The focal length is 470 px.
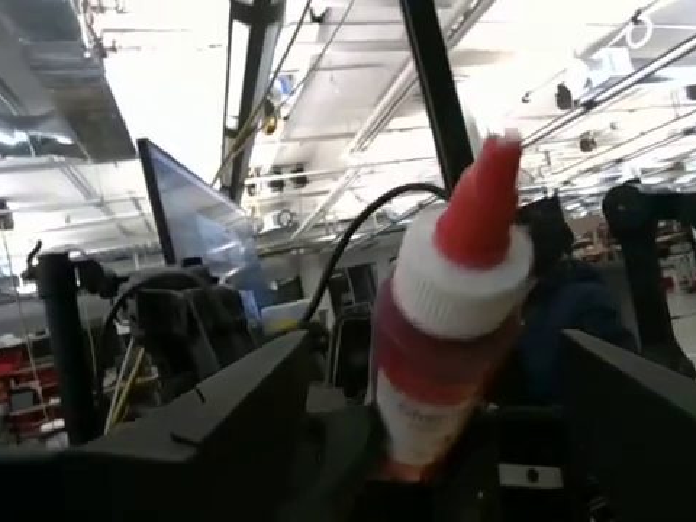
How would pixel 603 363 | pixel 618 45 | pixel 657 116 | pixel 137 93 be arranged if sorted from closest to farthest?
pixel 603 363, pixel 137 93, pixel 618 45, pixel 657 116

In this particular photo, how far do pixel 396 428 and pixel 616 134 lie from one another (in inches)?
213.98

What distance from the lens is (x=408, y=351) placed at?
99mm

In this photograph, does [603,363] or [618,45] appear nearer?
[603,363]

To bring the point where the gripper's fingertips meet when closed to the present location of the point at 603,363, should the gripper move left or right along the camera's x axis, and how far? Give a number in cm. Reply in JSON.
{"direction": "right", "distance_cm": 2.7}

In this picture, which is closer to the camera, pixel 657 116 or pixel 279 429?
pixel 279 429

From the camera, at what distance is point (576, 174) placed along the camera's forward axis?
15.355 feet

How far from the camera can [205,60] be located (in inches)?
117.42

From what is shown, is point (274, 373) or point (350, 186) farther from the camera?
point (350, 186)

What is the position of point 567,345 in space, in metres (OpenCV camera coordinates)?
(0.048, 0.019, 0.098)

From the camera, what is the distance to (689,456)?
6.2 centimetres

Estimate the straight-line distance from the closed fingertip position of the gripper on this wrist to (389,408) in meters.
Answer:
0.02

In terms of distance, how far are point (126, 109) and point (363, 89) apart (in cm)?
175.7

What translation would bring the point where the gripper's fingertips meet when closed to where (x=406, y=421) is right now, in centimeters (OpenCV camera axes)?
(-0.6, 2.0, 0.8)

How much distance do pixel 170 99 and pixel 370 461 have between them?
11.601ft

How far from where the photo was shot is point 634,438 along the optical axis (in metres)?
0.07

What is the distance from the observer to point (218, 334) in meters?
0.38

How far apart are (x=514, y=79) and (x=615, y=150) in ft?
5.07

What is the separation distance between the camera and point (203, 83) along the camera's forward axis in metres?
3.17

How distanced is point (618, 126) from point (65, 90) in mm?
4748

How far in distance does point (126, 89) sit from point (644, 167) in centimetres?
476.2

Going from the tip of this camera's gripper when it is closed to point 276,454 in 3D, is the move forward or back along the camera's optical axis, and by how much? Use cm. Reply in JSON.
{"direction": "back", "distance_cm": 2.3}

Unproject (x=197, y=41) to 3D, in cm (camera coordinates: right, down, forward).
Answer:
(-86.7, -128.2, 283.5)

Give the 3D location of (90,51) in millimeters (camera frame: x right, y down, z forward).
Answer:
(-1309, -1073, 2537)

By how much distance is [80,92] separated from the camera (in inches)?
113.23

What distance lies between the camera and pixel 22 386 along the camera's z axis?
4731mm

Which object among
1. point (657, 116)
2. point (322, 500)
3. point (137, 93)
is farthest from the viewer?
point (657, 116)
